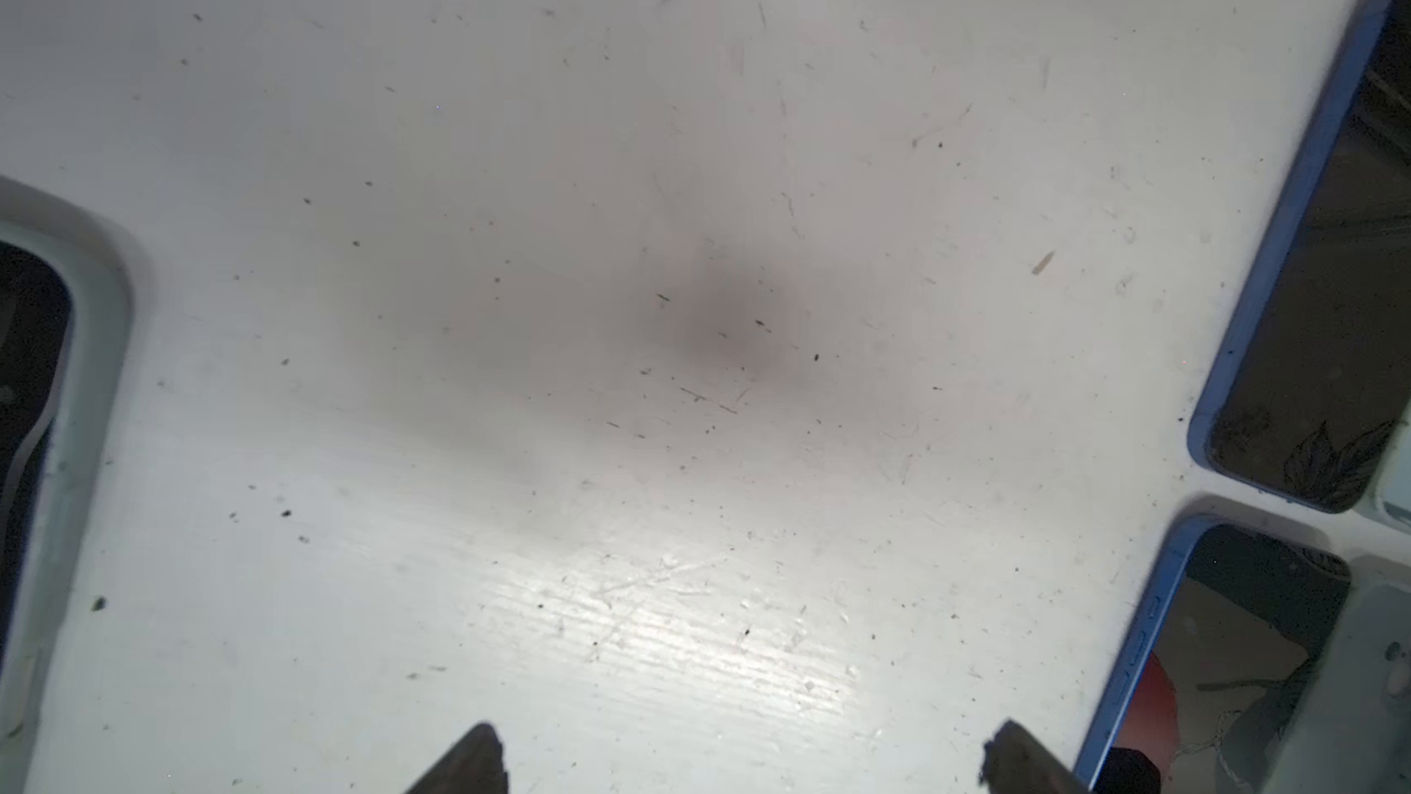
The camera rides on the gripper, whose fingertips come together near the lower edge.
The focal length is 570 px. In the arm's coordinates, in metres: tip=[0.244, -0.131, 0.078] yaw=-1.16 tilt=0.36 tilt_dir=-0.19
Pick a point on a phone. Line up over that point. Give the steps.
Phone: at (1343, 320)
Going straight down, the gripper lands at: (685, 573)
Offset right in the image ≈ 0.211 m
Offset up in the image ≈ 0.066 m
Image right, in the arm's axes = (cos(yaw), sin(yaw)) = (cos(-1.16), sin(-1.16)) = (0.399, -0.917)
Image up, in the arm's axes = (-sin(yaw), cos(yaw)) = (0.917, 0.399)
Move = offset right × image right + offset up × image up = 0.211 × (0.399, -0.917) + 0.066 × (0.917, 0.399) = (0.145, -0.167) m
Goal = tip + move = (0.244, -0.131) + (0.145, -0.167) = (0.389, -0.298) m
Distance to move = √(0.145² + (-0.167)²) = 0.221 m
Lined up before moving (within 0.02 m)? 0.221 ≥ 0.02, so no
